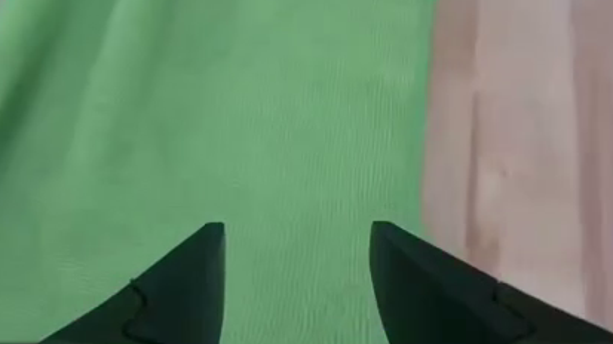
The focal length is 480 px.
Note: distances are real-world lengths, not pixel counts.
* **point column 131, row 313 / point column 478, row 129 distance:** 20.2 centimeters
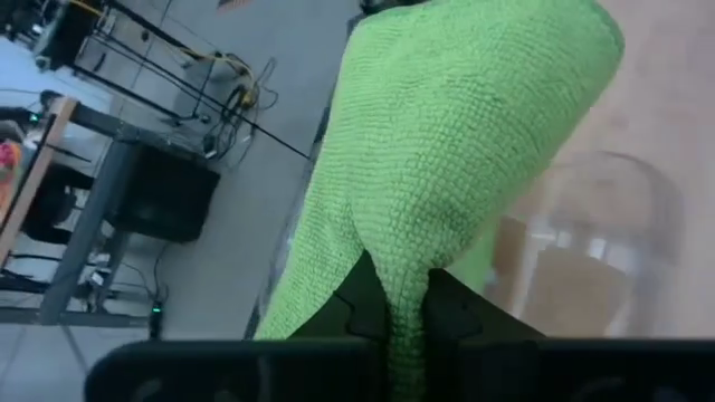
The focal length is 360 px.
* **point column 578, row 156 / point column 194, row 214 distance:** 230.0 centimeters
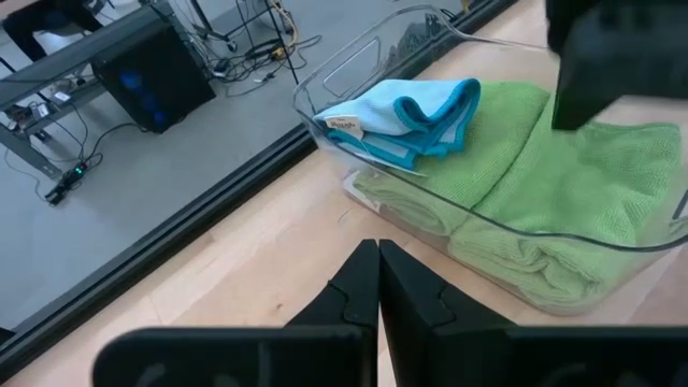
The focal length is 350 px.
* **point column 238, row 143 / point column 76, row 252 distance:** 95.1 centimeters
